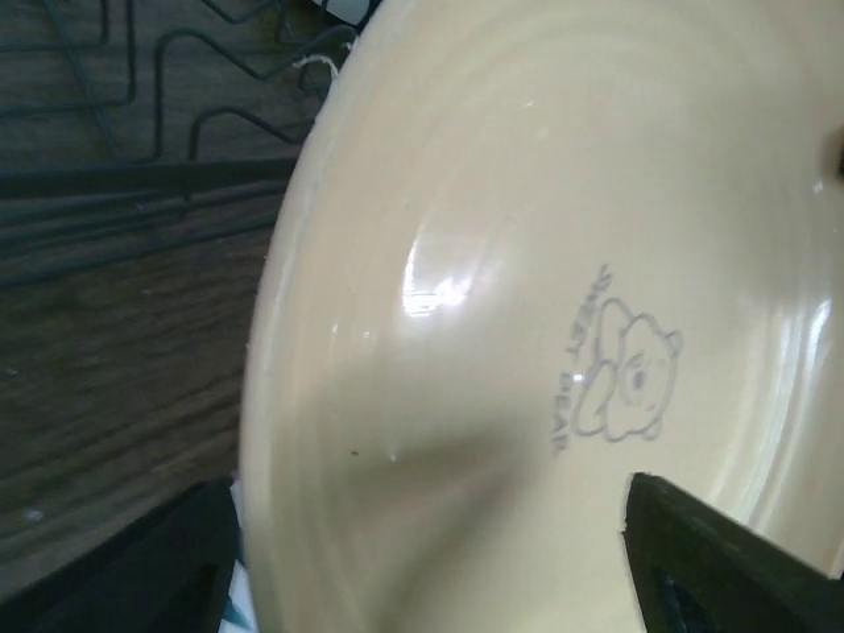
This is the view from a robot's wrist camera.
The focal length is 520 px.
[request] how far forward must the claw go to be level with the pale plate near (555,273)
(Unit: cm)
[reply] 4 cm
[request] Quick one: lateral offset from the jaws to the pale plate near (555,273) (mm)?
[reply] right: 28 mm
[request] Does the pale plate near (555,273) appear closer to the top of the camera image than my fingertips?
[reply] yes
